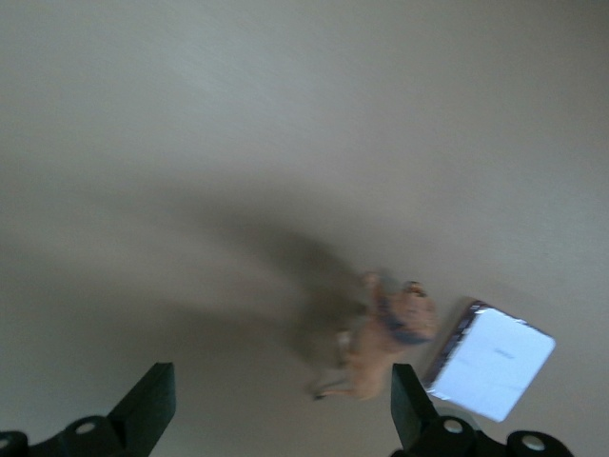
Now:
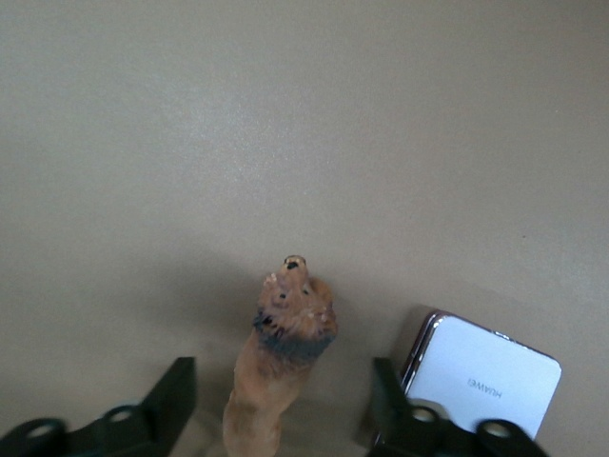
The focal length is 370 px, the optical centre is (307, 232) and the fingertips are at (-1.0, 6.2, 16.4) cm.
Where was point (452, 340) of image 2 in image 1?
[488, 323]
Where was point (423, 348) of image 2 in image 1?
[469, 328]
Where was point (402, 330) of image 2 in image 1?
[452, 311]
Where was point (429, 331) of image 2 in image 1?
[474, 317]
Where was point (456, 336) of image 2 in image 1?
[490, 321]
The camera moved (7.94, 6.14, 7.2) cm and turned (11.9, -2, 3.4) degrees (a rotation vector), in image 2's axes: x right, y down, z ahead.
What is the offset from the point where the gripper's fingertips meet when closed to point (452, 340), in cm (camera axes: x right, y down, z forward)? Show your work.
Same point in image 1: (488, 323)
Lens distortion: small
With the camera's turn undone = (488, 323) rotated by (-11.9, 2, -3.4) degrees = (527, 400)
Parallax in x = 527 - 452 = 75 px
Pixels from centre = 527 - 307 = 220 px
Depth = (focal length * move right - pixels from centre * move ahead) / parallax = (370 * 7.94 - 220 * 7.2) / 75 = (2937.8 - 1584) / 75 = 1353.8 / 75 = 18.1 cm
Right of the camera = (x - centre x) * depth / focal length = (452 - 307) * 18.1 / 370 = 7.1 cm
Down from the camera = (y - centre y) * depth / focal length = (340 - 232) * 18.1 / 370 = 5.3 cm
From the fingertips = (right, down, depth) - fingertips = (7.1, 5.3, 18.1) - (-1.0, 6.2, 16.4) = (8.1, -0.9, 1.7) cm
Between the fingers? no
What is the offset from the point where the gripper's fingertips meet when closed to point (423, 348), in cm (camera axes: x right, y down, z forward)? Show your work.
Same point in image 1: (469, 328)
Lens distortion: small
With the camera's turn undone = (469, 328) rotated by (-11.9, 2, -3.4) degrees = (507, 407)
Parallax in x = 507 - 423 = 84 px
Pixels from centre = 507 - 307 = 200 px
Depth = (focal length * move right - pixels from centre * move ahead) / parallax = (370 * 7.94 - 200 * 7.2) / 84 = (2937.8 - 1440) / 84 = 1497.8 / 84 = 17.8 cm
Right of the camera = (x - centre x) * depth / focal length = (423 - 307) * 17.8 / 370 = 5.6 cm
Down from the camera = (y - centre y) * depth / focal length = (348 - 232) * 17.8 / 370 = 5.6 cm
From the fingertips = (right, down, depth) - fingertips = (5.6, 5.6, 17.8) - (-1.0, 6.2, 16.4) = (6.6, -0.6, 1.4) cm
Between the fingers? no
